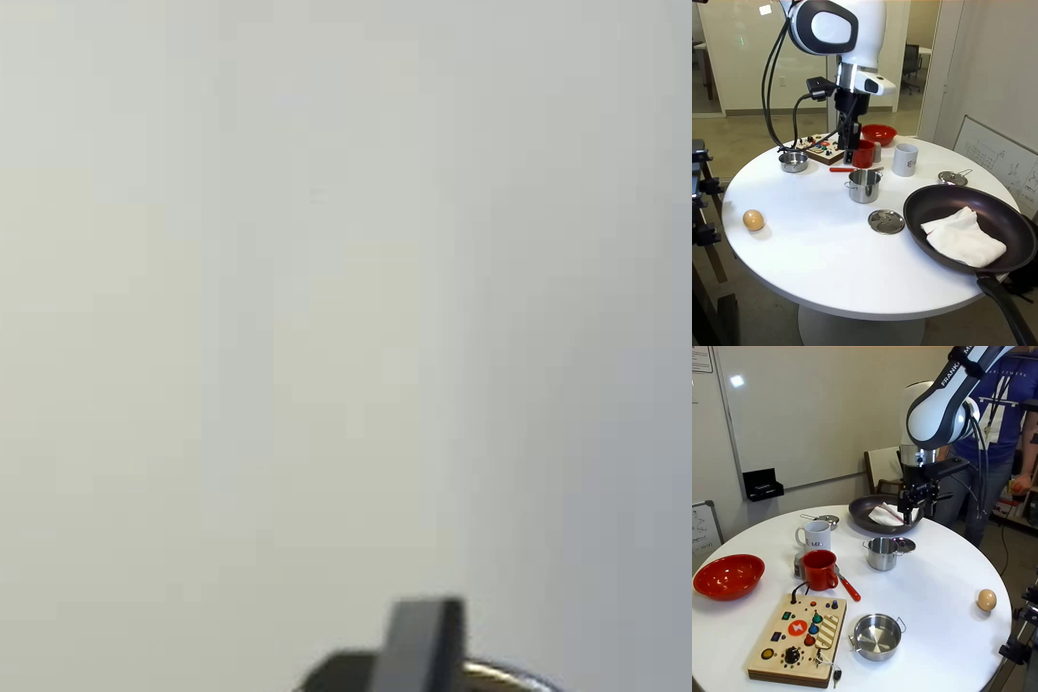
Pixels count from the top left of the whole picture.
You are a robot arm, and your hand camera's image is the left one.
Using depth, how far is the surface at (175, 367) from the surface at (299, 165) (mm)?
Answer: 48 mm
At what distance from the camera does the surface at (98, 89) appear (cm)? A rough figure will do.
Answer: 34 cm
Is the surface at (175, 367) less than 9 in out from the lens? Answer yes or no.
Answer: no
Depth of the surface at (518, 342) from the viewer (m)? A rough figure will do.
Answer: 0.32 m
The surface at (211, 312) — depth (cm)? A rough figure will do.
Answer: 34 cm
